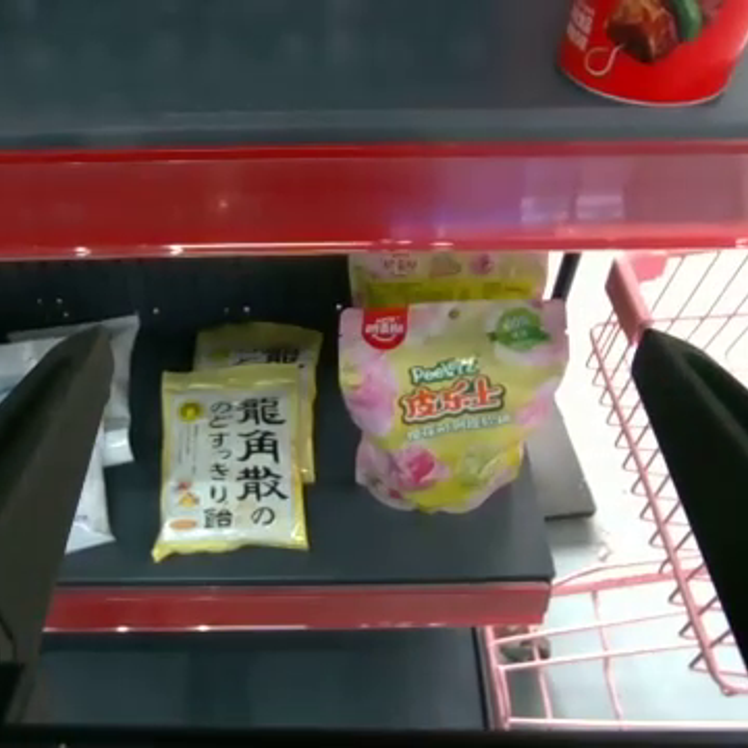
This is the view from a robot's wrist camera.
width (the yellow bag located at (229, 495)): 125 millimeters
